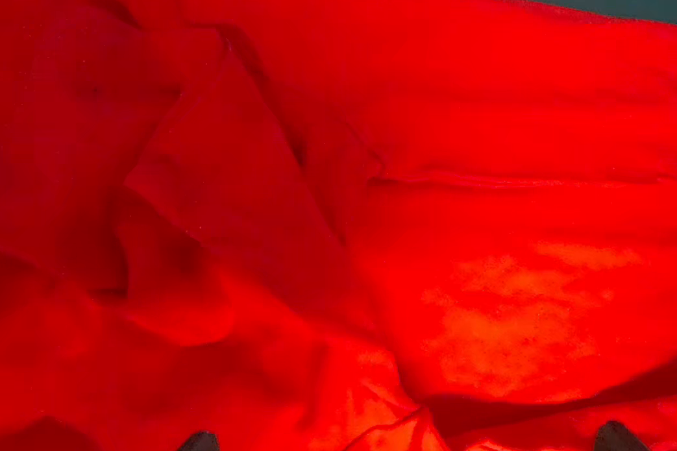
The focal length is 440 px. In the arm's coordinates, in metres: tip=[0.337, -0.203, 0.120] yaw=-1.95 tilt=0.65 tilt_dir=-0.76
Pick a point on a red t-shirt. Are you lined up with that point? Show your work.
Red t-shirt: pixel (459, 174)
Where the gripper would land if lowered vertically: (339, 332)
Offset right in the picture ≈ 0.060 m
Offset up in the picture ≈ 0.065 m
Picture right, in the arm's axes = (cos(yaw), sin(yaw)) = (cos(-1.95), sin(-1.95)) = (-0.370, -0.929)
Picture up, in the arm's axes = (-sin(yaw), cos(yaw)) = (0.929, -0.370)
Move = offset right * picture right + offset up * picture up = 0.060 * (-0.370, -0.929) + 0.065 * (0.929, -0.370) = (0.038, -0.080) m
New position = tip + move = (0.337, -0.203) + (0.038, -0.080) = (0.375, -0.283) m
Distance to move = sqrt(0.038^2 + (-0.080)^2) = 0.089 m
Lined up (within 0.02 m)? 0.089 >= 0.02, so no
